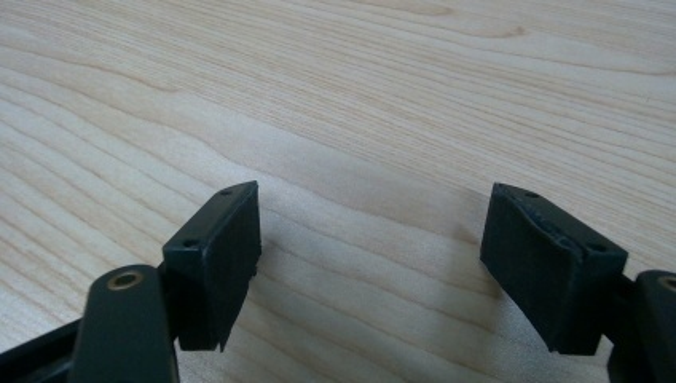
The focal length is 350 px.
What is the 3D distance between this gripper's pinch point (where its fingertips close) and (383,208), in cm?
0.6

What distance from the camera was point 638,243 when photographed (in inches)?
4.19

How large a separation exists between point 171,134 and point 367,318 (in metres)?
0.10

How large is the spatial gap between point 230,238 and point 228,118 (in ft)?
0.23

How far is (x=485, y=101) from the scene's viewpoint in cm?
13.5

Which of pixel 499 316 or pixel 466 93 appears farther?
pixel 466 93

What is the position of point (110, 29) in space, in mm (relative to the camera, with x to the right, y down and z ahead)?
(-104, -74, 157)

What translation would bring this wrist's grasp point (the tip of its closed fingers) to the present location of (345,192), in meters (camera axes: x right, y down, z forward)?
(-0.006, -0.006, 0.003)

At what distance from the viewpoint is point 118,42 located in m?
0.15

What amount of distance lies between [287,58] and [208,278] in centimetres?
11.0

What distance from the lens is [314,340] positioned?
9.4 centimetres

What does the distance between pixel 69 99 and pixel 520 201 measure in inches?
6.43

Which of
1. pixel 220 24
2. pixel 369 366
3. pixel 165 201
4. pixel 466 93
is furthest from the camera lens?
pixel 220 24

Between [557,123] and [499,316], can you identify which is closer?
[499,316]

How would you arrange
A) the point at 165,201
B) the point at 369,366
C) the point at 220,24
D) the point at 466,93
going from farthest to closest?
the point at 220,24 > the point at 466,93 > the point at 165,201 > the point at 369,366

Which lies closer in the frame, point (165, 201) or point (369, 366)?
point (369, 366)

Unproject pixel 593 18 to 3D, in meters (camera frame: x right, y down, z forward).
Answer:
(0.118, -0.080, 0.158)

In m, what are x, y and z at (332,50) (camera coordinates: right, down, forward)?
(-0.002, -0.061, 0.149)

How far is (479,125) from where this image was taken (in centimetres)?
12.9

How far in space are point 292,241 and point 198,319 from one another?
4.4 centimetres

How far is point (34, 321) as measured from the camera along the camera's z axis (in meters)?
0.10

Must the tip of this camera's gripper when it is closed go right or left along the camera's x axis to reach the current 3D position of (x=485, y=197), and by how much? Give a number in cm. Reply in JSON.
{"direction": "right", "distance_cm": 4.0}

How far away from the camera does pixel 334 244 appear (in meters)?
0.11

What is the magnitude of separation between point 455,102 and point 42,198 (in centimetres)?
15.0

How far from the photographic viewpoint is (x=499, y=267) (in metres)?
0.09

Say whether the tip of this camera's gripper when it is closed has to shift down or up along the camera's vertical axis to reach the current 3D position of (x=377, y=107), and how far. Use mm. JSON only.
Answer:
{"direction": "up", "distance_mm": 39}

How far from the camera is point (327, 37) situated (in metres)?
0.15
